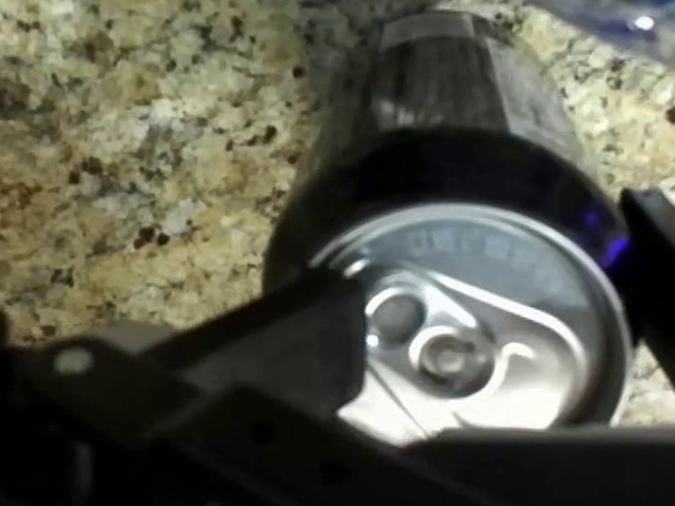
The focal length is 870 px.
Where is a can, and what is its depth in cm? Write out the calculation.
Location: (447, 204)
Edges: (269, 242), (615, 207)
Apparent span = √((615 - 269)² + (242 - 207)²) = 348 px
Real span ≈ 5.7 cm
Distance = focal length × real span / apparent span = 870 × 5.7 / 348 = 14.2 cm
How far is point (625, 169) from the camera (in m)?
0.260
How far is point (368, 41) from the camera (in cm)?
23.8
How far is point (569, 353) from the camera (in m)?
0.139
